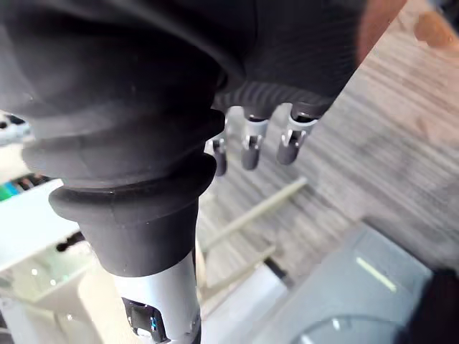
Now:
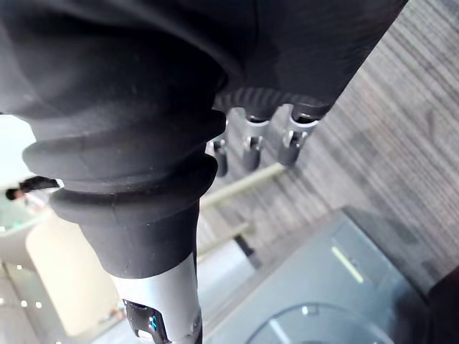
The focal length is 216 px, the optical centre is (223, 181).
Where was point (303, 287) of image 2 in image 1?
[331, 300]
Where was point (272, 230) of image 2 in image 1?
[300, 249]
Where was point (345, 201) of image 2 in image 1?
[363, 211]
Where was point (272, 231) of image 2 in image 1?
[300, 251]
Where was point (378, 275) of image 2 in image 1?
[412, 282]
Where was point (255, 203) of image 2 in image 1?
[278, 225]
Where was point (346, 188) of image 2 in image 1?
[361, 198]
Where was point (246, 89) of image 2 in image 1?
on the gripper
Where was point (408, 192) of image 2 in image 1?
[420, 194]
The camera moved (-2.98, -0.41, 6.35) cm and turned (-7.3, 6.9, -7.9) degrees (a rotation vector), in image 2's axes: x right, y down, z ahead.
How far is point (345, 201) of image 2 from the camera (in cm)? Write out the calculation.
In image 1: (363, 211)
Lens distortion: small
Corrected for the turn = (363, 211) rotated by (7.3, -6.9, 7.9) degrees = (324, 198)
Disparity in x = 324 - 345 = -21 px
Pixels from centre = 324 - 223 = 101 px
Depth = (focal length × move right - pixels from centre × move ahead) / disparity = (216 × (-2.98) - 101 × 6.35) / (-21) = (-643.68 - 641.35) / (-21) = -1285.03 / (-21) = 61.2 cm
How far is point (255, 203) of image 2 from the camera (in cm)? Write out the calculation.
In image 1: (278, 225)
Lens distortion: small
Corrected for the turn = (278, 225) rotated by (7.3, -6.9, 7.9) degrees = (246, 201)
Disparity in x = 246 - 255 = -9 px, too small to triangulate
Depth by eye ≈ 92.2 cm
